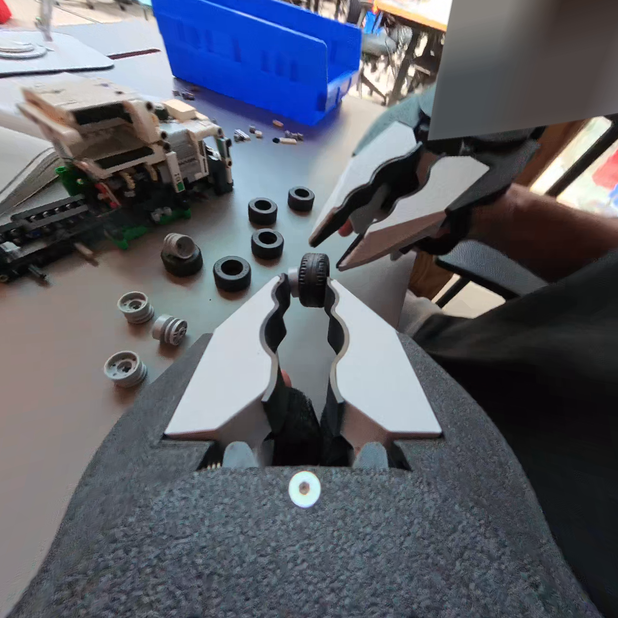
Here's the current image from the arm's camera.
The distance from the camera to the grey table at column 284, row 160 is 35cm.
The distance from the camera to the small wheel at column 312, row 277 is 13cm.
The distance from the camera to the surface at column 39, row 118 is 16cm.
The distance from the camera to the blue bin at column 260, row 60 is 38cm.
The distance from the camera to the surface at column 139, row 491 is 5cm.
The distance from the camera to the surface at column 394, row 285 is 25cm.
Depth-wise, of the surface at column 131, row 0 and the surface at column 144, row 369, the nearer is the surface at column 144, row 369.
